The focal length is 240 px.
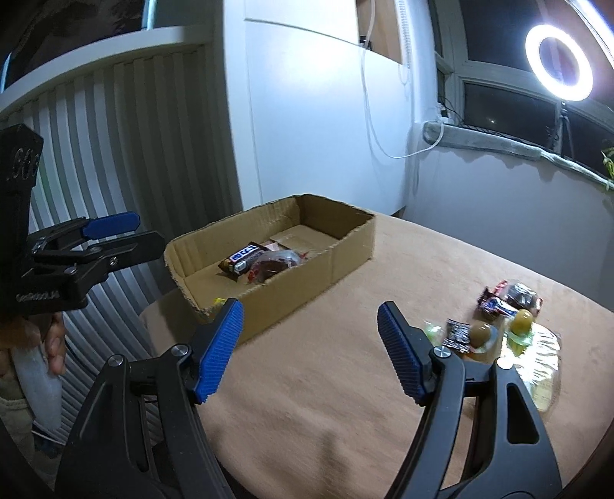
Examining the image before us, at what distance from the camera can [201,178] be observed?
412mm

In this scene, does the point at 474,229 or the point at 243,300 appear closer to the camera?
the point at 243,300

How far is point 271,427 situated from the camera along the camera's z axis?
0.465 feet

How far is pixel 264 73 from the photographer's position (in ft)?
0.97

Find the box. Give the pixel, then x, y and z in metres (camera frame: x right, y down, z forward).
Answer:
(307,276), at (-0.001, 0.034, 0.241)

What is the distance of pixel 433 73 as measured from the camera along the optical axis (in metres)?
0.70

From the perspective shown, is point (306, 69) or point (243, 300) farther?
point (306, 69)

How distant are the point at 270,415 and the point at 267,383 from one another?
0.03 m

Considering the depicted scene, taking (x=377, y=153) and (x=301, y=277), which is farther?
(x=377, y=153)

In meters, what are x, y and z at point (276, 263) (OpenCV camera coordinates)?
(-0.038, 0.024, 0.282)

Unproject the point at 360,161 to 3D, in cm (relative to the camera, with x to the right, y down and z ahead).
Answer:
(12.7, -20.3, 54.7)

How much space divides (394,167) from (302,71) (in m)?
0.45

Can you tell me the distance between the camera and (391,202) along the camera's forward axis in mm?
744

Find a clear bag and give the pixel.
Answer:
(545, 353)

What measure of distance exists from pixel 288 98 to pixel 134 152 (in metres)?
0.28

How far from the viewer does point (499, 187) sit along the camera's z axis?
1.785 feet

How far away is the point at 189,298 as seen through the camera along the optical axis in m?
0.19

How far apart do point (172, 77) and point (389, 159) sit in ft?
1.97

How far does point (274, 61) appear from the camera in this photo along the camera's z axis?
298mm

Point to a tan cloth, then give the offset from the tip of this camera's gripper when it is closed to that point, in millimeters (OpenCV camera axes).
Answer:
[326, 384], offset (15, 83, 46)
